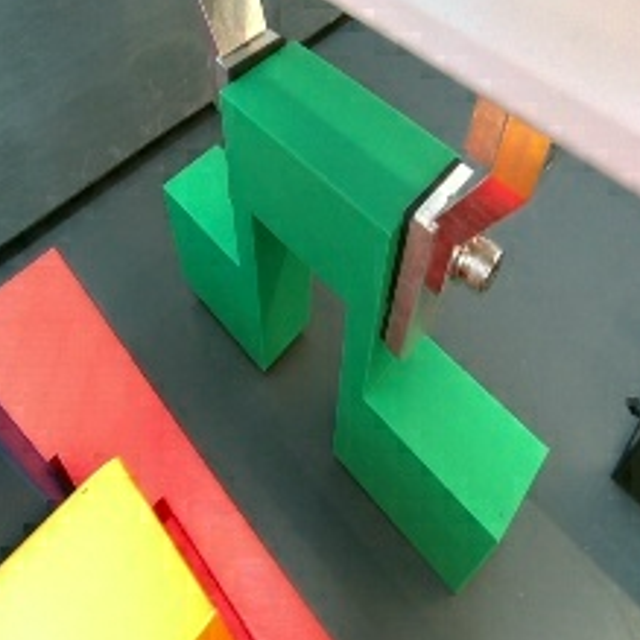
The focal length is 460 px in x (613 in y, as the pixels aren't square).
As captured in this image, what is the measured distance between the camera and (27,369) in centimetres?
14.4

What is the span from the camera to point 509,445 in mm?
158

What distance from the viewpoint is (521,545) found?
172 mm

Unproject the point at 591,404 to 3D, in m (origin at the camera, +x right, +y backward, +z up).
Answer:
(0.117, -0.201, -0.027)

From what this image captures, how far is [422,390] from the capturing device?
6.57 inches

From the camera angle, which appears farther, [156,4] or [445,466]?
[156,4]

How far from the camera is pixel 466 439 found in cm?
15.8

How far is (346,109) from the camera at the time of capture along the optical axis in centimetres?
14.2

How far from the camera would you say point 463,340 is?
0.713 feet

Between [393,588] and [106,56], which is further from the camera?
[106,56]

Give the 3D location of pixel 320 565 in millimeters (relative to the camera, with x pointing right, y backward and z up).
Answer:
(0, -167, -68)

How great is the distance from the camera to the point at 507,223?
25.6 centimetres

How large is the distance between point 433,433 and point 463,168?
0.068 metres

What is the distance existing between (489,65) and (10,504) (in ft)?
0.340

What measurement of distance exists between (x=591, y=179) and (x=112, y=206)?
28.0 cm

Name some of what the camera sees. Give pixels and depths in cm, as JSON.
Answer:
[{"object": "board", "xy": [48, 372], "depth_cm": 14.3}]

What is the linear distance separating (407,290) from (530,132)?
0.150 ft
